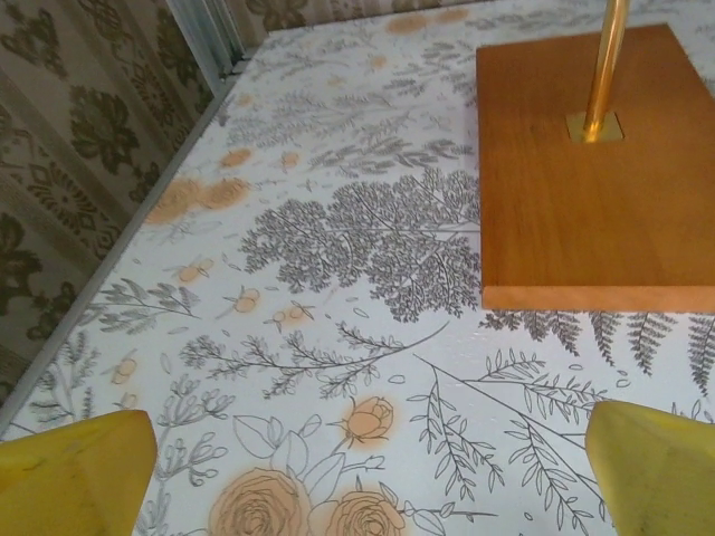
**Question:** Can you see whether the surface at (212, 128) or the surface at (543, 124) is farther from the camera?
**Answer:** That would be the surface at (212, 128).

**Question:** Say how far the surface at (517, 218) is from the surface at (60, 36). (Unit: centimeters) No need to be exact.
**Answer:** roughly 35 cm

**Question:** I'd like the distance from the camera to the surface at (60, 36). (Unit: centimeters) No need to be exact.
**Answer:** I'd say 32 cm.

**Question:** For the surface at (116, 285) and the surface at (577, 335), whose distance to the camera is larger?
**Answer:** It's the surface at (116, 285).

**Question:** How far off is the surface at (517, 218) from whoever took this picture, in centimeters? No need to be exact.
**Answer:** Estimated at 20 cm.

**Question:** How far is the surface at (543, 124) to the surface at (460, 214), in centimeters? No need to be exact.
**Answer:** approx 7 cm

